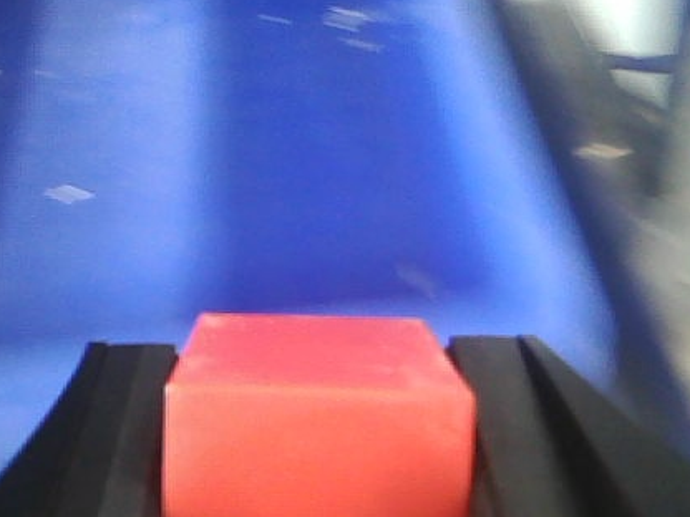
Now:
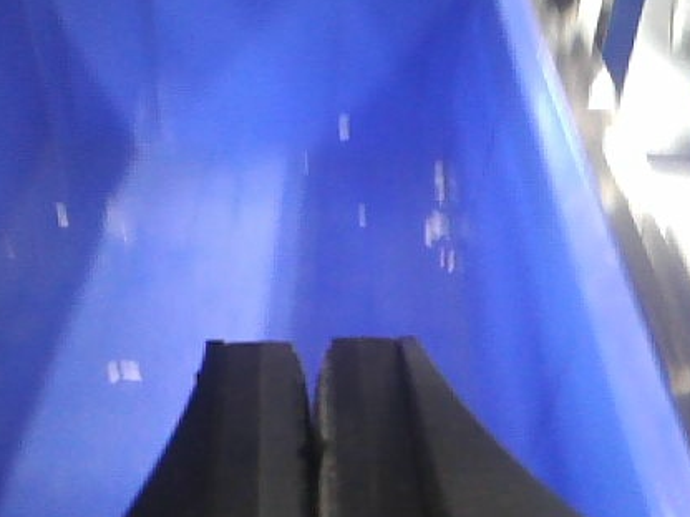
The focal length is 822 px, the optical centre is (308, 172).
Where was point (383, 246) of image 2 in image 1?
[300, 41]
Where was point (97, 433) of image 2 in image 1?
[55, 249]
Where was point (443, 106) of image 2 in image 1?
out of view
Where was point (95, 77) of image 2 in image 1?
out of view
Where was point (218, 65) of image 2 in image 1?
out of view
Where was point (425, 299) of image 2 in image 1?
[344, 83]
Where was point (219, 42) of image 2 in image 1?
out of view
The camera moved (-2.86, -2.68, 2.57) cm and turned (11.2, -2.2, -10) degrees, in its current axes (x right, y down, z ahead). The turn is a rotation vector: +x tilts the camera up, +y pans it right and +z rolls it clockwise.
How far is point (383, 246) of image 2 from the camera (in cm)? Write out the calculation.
In image 1: (300, 41)
Lens distortion: small
With the camera's turn undone = (300, 41) rotated by (-11.2, 2.2, 10) degrees = (340, 205)
Shift in x = 340 − 383 = -43 px
Pixels from centre = 340 − 308 = 32 px
Depth = (focal length × move right − pixels from centre × move ahead) / shift = (822 × (-2.86) − 32 × 2.57) / (-43) = (-2350.92 − 82.24) / (-43) = -2433.16 / (-43) = 56.6 cm
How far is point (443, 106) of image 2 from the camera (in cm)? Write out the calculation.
In image 1: out of view, so can't triangulate
Depth ≈ 60.7 cm
